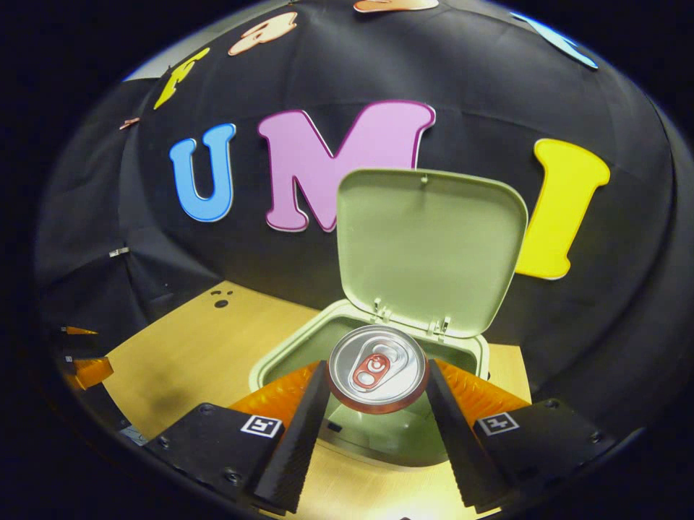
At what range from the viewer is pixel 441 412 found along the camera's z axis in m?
0.084

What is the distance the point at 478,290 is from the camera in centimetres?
19.5

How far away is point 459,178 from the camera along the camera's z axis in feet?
0.533

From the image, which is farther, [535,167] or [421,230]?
[535,167]

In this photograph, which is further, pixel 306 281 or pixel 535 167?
pixel 306 281

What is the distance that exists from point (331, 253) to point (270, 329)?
13.59 inches

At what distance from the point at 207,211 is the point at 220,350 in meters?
0.446

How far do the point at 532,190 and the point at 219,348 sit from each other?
83.5 centimetres

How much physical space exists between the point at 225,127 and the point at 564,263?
79.2cm

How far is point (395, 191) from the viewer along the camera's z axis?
203mm

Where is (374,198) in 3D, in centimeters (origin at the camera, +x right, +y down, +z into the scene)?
(2.5, -6.9, 21.8)

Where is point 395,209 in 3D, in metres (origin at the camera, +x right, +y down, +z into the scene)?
(0.045, -0.055, 0.212)

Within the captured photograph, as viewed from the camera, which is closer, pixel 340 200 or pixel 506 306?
pixel 340 200

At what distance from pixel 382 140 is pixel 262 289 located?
2.112 ft

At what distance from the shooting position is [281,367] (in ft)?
0.693

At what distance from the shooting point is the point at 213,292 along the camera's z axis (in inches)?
32.17

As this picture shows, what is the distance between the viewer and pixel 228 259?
70.4cm

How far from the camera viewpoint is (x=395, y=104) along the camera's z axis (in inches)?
11.02

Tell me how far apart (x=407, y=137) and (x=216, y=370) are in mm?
716

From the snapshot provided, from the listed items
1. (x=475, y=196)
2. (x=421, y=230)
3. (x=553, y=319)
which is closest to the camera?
(x=475, y=196)

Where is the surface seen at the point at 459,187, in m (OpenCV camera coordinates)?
(0.092, -0.071, 0.168)

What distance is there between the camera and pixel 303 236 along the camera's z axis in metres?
0.499

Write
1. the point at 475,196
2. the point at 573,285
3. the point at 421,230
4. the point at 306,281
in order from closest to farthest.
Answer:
the point at 475,196, the point at 421,230, the point at 573,285, the point at 306,281
